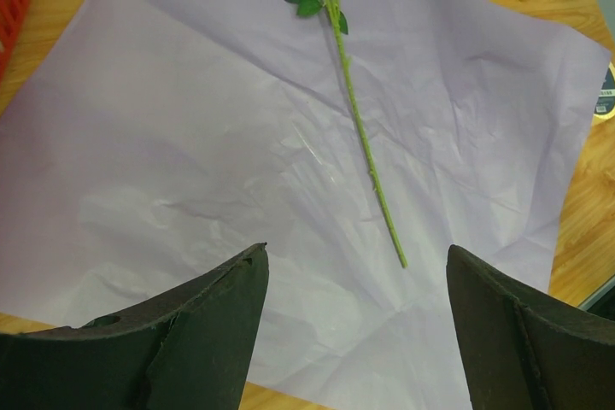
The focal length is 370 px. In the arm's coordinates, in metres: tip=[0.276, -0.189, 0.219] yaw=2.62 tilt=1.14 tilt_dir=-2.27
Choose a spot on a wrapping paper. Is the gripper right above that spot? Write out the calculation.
Wrapping paper: at (178, 154)
Where the gripper would land: (274, 272)
Gap right in the picture ≈ -0.090 m
Gap up in the picture ≈ 0.098 m
Picture right, in the arm's axes = (cos(yaw), sin(yaw)) = (cos(2.62), sin(2.62)) = (-0.867, 0.498)
Picture up, in the arm's axes = (-sin(yaw), cos(yaw)) = (-0.498, -0.867)
Move = gap right × picture right + gap up × picture up = -0.090 × (-0.867, 0.498) + 0.098 × (-0.498, -0.867) = (0.029, -0.130) m
Goal = tip + move = (0.276, -0.189) + (0.029, -0.130) = (0.305, -0.319) m
Length of the move = √(0.029² + (-0.130)²) = 0.133 m
Lined up (within 0.02 m)? 0.133 ≥ 0.02, so no
